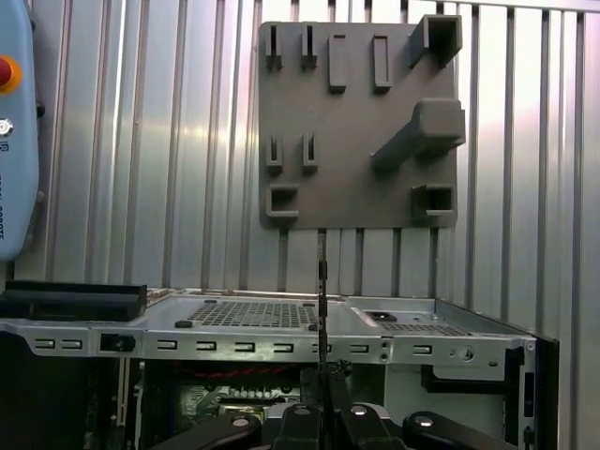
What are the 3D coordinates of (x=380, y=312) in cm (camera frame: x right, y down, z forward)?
(8.0, 8.1, 36.4)

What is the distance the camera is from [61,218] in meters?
0.378

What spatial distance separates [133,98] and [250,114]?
0.405 ft

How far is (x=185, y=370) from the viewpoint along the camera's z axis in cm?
36.4

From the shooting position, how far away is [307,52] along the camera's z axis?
382 mm

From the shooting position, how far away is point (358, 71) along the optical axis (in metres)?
0.388

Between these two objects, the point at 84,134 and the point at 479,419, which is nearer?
the point at 479,419

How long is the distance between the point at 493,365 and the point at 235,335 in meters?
0.154

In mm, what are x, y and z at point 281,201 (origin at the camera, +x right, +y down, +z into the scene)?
(-17, -29, 369)

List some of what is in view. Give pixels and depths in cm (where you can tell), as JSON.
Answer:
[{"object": "ram", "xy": [321, 280]}, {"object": "holder", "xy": [355, 142], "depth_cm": 38.6}]

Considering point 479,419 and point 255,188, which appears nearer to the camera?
point 479,419

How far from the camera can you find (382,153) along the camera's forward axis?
13.66 inches

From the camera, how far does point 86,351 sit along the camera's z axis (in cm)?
20.9

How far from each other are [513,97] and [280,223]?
0.948ft

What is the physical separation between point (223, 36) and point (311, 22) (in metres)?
0.095

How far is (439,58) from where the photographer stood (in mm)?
393

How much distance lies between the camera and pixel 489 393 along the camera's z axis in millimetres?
222
